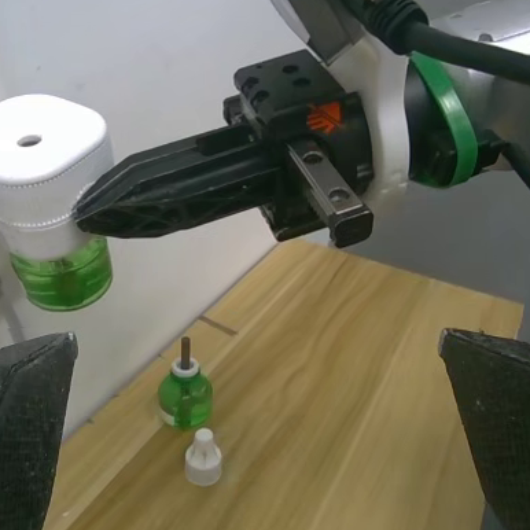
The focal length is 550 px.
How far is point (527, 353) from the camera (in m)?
0.08
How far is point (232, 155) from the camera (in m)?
0.20
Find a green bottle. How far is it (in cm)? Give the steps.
Position in the image: (61, 272)
Endpoints: (23, 286), (111, 268)
Size in pixels = √((111 − 23)² + (286 − 268)²) = 90 px
True size ≈ 3.8 cm
Distance from the camera = focal length × true size ÷ size in pixels = 550 × 3.8 ÷ 90 = 23.2 cm
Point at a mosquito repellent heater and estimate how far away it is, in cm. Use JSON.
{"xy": [30, 162], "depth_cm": 19.1}
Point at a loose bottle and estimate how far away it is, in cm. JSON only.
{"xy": [181, 393], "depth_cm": 41.9}
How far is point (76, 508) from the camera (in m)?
0.38
